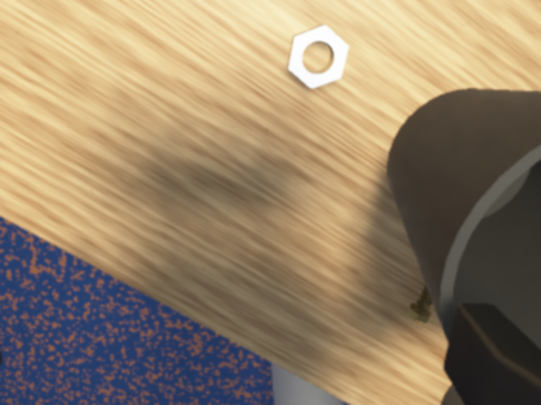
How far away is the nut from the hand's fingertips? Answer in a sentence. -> The Euclidean distance from the gripper fingertips to the nut is 4.3in.
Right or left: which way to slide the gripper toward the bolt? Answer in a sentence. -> Measured against the claw, the bolt lies right.
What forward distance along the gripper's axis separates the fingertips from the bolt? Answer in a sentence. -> The remaining forward travel before the fingers are even with the bolt is 3.6in.
